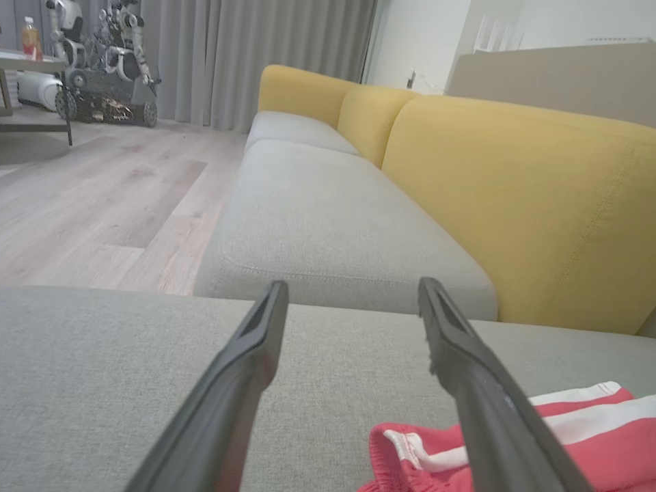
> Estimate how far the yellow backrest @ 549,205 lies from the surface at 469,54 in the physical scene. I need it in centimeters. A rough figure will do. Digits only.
136
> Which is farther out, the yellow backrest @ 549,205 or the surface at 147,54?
surface at 147,54
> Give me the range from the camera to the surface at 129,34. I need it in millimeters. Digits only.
2703
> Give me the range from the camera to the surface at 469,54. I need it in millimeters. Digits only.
1608
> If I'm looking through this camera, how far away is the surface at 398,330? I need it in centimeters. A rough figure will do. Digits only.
38
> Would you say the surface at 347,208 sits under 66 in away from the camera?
yes
